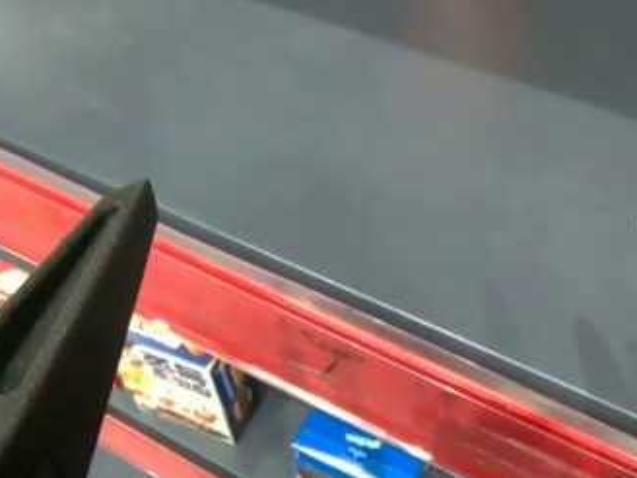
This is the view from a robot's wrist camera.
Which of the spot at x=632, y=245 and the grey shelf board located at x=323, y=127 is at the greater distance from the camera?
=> The grey shelf board located at x=323, y=127.
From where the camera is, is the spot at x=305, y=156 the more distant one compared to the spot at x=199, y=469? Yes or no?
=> No.
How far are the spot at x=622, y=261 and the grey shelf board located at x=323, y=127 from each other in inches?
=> 5.3 inches.
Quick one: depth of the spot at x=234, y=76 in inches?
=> 11.9 inches.
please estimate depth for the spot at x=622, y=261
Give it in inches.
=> 9.3 inches.
